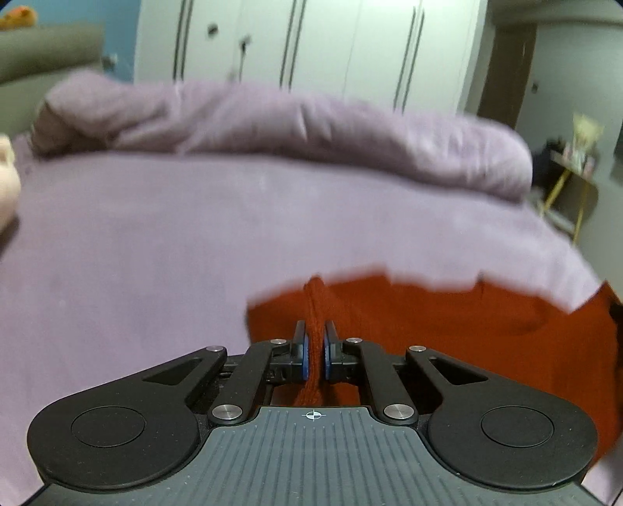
rolled lilac duvet (x, y) = column 273, row 125
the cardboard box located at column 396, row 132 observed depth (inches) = no cardboard box visible
farther of the lilac bed sheet located at column 156, row 241 and point column 312, row 210 = point column 312, row 210
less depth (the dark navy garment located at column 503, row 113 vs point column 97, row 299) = not in frame
greater camera distance (point column 373, row 135, point column 205, row 232) = point column 373, row 135
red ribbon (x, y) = no red ribbon in this image
